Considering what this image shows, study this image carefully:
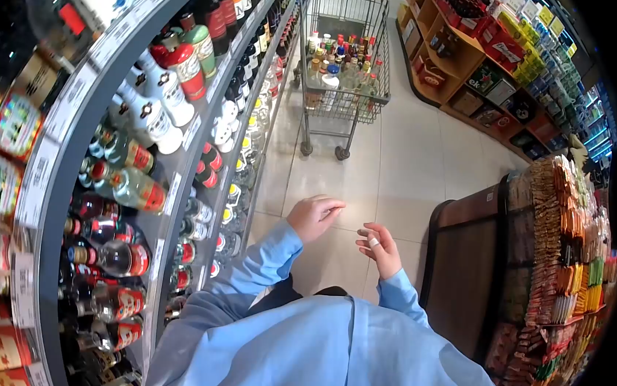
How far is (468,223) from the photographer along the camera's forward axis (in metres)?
1.000

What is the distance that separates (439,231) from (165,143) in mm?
1474

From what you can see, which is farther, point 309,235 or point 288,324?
point 309,235

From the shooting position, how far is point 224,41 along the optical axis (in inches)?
22.97

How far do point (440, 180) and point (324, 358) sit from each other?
1643mm

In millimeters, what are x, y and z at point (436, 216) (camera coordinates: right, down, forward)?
(896, 154, 1381)

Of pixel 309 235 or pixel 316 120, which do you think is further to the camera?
pixel 316 120

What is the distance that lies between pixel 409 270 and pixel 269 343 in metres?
1.351

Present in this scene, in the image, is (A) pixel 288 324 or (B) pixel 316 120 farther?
(B) pixel 316 120

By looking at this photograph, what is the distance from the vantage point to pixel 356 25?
98.2cm

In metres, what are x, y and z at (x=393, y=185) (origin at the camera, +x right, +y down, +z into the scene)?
(0.577, -0.052, 1.451)

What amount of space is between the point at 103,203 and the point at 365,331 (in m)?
0.594

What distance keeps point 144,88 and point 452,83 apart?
198.7 cm

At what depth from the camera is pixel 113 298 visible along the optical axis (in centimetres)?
28.2

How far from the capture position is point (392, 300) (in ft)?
1.259

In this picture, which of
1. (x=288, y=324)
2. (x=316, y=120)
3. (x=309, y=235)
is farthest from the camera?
(x=316, y=120)

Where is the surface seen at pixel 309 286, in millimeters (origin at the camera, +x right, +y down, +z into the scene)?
(16, 545, 1247)

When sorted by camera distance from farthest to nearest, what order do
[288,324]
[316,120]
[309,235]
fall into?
[316,120] > [309,235] > [288,324]

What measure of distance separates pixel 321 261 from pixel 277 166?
642 millimetres

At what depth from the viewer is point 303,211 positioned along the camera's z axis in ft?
1.280

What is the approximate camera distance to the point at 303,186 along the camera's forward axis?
141.4cm

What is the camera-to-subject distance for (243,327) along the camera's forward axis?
207mm

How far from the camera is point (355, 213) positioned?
137.8cm
